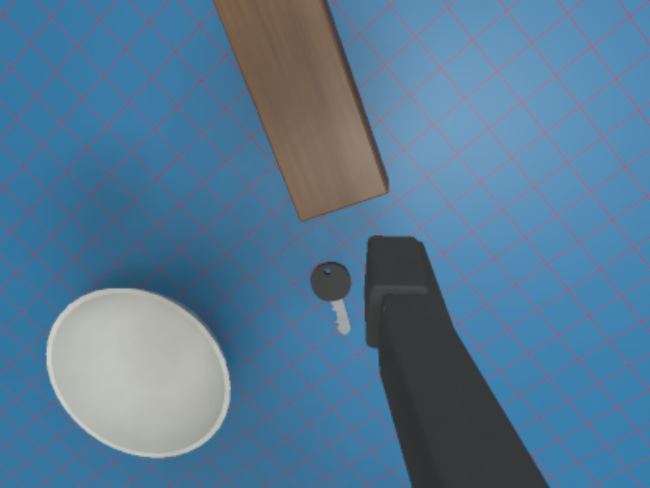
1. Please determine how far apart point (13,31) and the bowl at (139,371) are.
Around 8.2 inches, point to point.
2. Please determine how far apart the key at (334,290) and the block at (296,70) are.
Around 4.8 inches, point to point.
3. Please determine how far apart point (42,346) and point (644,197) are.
Around 14.4 inches, point to point.
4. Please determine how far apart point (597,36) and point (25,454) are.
Around 17.3 inches, point to point.
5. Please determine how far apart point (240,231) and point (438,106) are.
Around 5.0 inches, point to point.
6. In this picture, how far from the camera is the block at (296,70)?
That's 6.8 inches.
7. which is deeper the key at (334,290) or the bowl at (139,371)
The bowl, by depth.
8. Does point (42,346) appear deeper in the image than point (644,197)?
Yes
